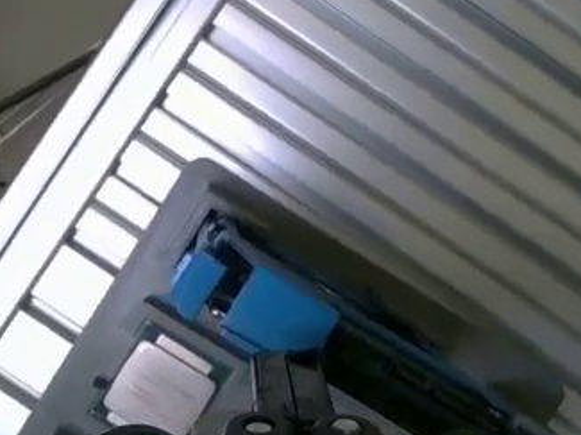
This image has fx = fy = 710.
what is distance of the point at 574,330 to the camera 36.6 cm
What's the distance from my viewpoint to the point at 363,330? 21.2 cm
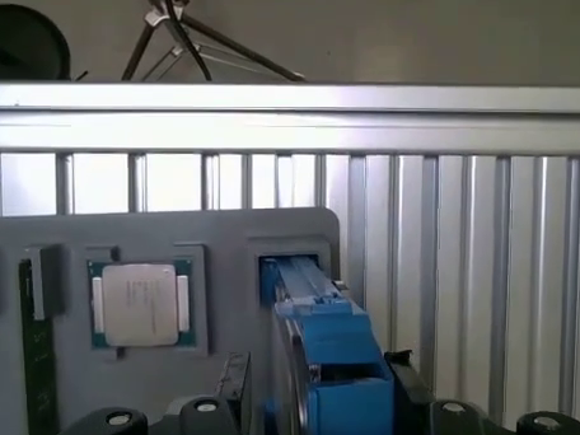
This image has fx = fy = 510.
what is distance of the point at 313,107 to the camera 27.7 cm
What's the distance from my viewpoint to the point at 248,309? 26.3 cm
